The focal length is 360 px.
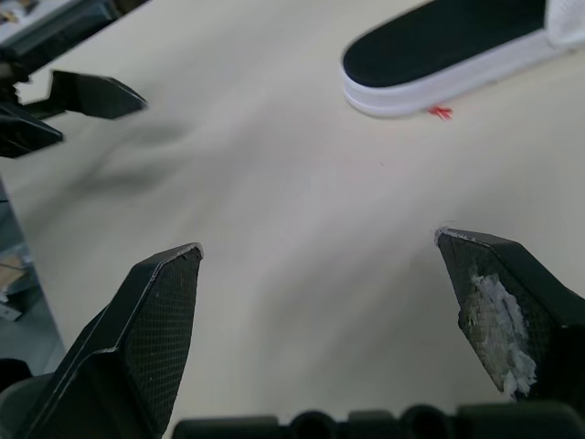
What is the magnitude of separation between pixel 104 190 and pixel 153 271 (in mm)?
241

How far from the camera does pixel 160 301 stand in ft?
0.24

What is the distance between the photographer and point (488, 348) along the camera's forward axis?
0.08m

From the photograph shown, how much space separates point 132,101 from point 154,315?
0.22m

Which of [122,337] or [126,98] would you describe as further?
[126,98]

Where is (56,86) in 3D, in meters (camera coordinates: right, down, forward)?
(-0.175, -0.102, 0.258)

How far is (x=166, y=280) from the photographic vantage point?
0.08 metres

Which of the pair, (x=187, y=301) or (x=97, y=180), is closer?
(x=187, y=301)

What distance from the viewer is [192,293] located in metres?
0.09

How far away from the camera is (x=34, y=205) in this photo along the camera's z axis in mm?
304

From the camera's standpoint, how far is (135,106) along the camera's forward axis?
0.25 meters

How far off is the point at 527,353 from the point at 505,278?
14 mm

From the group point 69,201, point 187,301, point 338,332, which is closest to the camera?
point 187,301

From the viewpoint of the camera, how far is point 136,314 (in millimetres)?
65

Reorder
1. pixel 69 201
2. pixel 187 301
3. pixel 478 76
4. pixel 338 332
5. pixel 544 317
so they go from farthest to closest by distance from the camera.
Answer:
pixel 69 201, pixel 478 76, pixel 338 332, pixel 187 301, pixel 544 317

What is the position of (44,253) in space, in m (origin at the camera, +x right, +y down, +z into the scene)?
(-0.186, 0.022, 0.263)

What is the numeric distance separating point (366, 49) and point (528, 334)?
22.5 cm

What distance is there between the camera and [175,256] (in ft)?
0.28

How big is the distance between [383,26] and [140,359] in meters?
0.27

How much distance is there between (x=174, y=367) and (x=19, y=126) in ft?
0.56

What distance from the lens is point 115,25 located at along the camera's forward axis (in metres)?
0.55

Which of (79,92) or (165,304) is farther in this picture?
(79,92)

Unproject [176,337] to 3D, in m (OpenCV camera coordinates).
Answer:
(-0.026, 0.025, 0.080)
